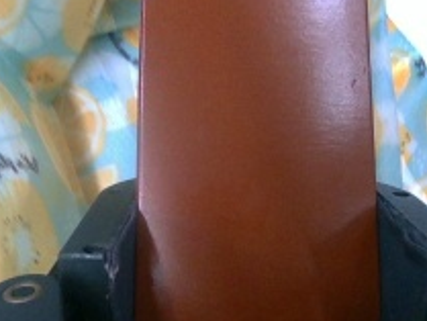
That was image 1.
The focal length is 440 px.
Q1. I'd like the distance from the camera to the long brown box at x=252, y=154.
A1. 8.6 cm

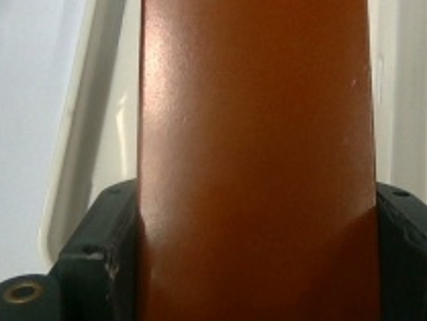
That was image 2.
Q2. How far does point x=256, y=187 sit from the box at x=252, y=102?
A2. 1.5 cm

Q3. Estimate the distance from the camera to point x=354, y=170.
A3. 7.9 cm

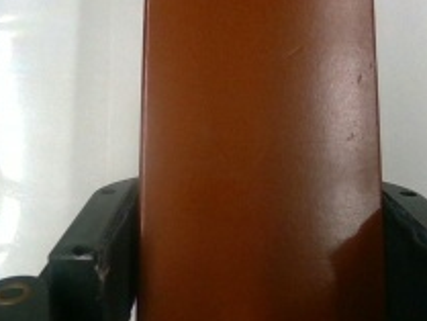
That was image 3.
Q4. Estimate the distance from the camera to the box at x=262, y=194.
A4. 7.6 cm

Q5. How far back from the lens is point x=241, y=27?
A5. 8.1 cm

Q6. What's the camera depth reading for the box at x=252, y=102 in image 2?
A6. 8.1 cm

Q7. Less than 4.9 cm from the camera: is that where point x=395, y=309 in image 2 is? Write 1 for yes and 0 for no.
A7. 0

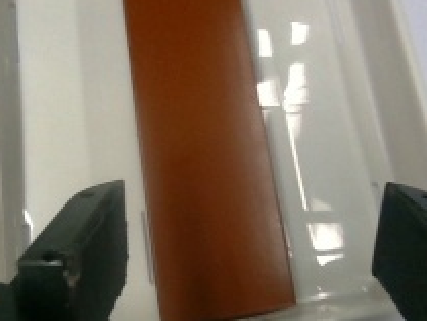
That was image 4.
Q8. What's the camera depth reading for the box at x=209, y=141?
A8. 16.6 cm

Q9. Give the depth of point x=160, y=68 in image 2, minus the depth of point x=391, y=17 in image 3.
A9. -7.6 cm

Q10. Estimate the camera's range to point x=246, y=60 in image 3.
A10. 8.0 cm

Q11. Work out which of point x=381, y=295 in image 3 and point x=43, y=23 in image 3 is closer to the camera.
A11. point x=381, y=295 in image 3

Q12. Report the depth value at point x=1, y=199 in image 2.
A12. 23.6 cm

